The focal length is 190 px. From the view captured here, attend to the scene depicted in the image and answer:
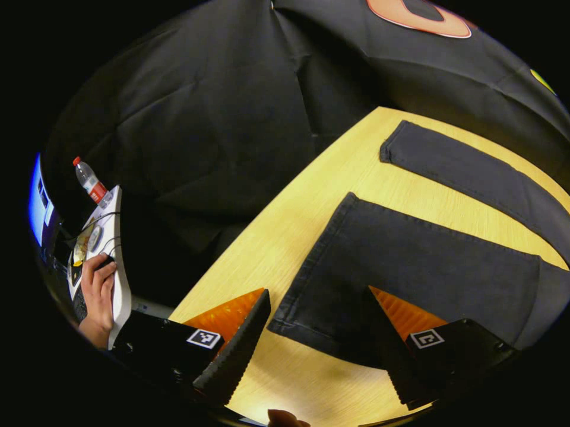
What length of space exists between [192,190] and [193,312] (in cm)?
58.0

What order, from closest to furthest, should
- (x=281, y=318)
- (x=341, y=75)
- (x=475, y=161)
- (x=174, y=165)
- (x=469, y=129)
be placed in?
(x=281, y=318), (x=475, y=161), (x=469, y=129), (x=341, y=75), (x=174, y=165)

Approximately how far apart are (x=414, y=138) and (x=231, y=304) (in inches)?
15.19

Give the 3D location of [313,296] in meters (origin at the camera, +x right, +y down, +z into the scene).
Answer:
(0.022, 0.084, 0.152)

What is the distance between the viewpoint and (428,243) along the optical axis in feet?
0.485

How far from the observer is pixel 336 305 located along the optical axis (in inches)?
5.50

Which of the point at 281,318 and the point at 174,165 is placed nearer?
the point at 281,318

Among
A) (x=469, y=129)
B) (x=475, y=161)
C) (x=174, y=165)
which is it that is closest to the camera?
(x=475, y=161)

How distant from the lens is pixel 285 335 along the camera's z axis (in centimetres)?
13.3

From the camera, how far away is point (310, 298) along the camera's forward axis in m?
0.152

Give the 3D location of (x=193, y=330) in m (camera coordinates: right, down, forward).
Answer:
(-0.052, 0.068, 0.074)

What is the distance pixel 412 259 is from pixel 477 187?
0.181 metres

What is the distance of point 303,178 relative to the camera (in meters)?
0.265

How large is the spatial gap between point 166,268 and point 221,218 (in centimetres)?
34.8

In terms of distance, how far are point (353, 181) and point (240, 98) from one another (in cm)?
47.4

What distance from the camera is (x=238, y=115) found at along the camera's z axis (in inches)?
19.76

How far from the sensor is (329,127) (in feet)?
1.932

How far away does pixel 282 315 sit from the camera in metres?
0.146

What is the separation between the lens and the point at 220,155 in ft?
1.920

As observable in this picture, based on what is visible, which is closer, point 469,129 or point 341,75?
point 469,129

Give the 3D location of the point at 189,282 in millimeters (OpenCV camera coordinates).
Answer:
(-451, 345, 741)

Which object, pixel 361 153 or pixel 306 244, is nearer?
pixel 306 244

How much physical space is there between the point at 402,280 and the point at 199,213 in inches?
29.63
